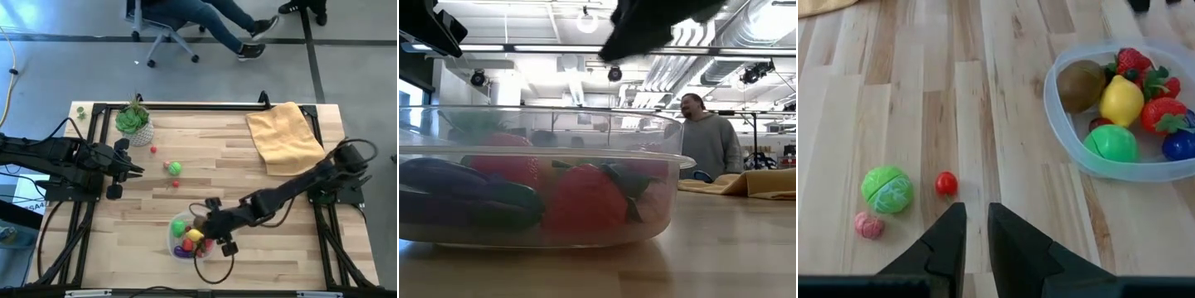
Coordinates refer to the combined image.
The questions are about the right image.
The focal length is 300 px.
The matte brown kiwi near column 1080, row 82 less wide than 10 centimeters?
Yes.
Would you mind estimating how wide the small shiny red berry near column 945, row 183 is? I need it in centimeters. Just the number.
2.3
